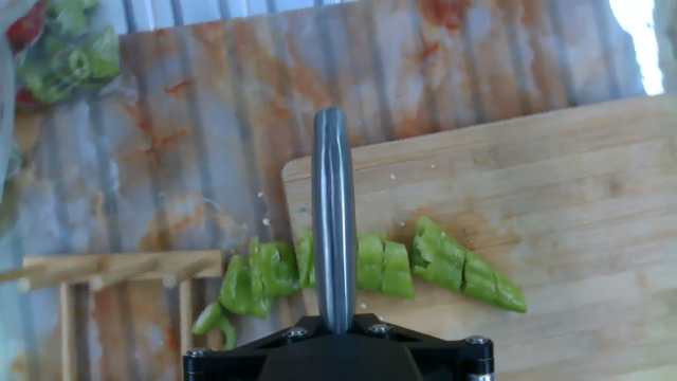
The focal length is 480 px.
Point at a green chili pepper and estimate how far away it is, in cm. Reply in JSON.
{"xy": [271, 255], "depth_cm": 38.1}
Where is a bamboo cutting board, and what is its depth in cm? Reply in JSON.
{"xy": [546, 186], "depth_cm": 39.6}
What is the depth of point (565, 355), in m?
0.393
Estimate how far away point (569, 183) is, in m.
0.397
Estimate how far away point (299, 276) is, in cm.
38.6
